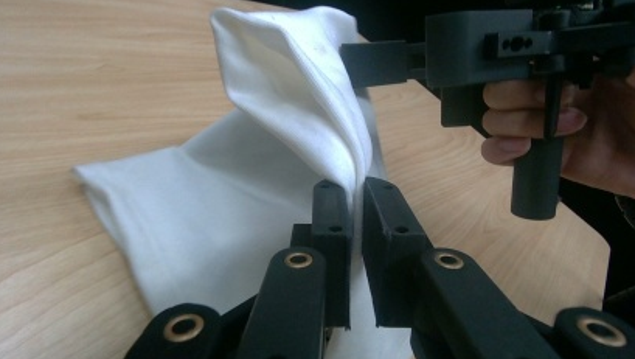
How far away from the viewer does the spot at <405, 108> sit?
49.0 cm
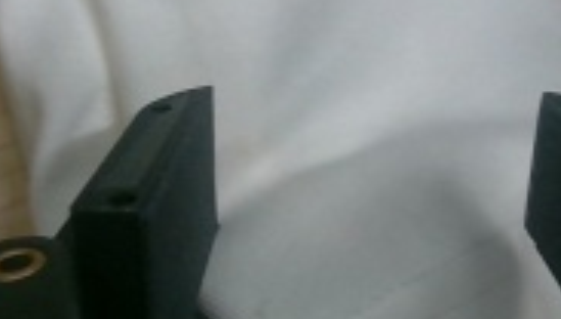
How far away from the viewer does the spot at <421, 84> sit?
12.9 cm
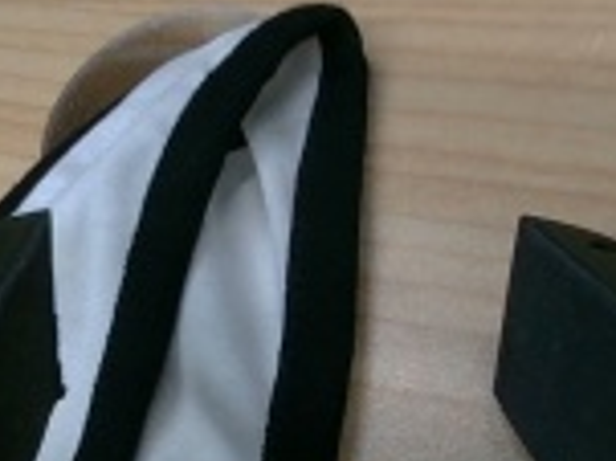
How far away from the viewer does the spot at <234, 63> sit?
14.3 cm
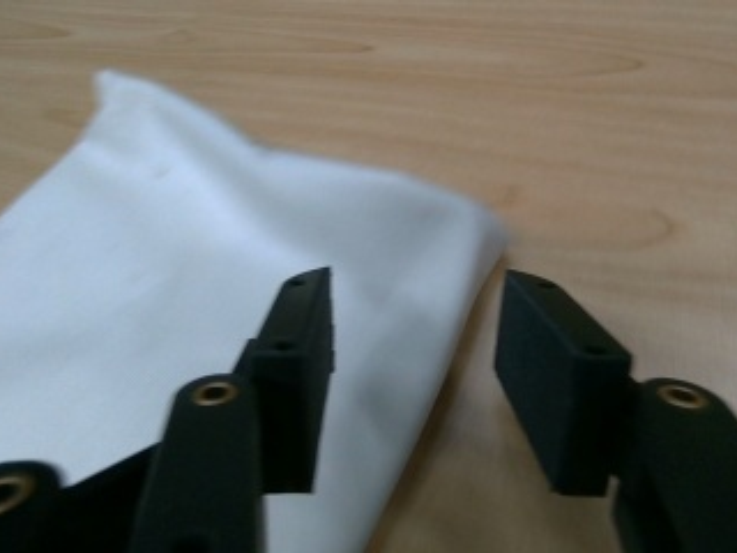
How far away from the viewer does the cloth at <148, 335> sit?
15.1 cm
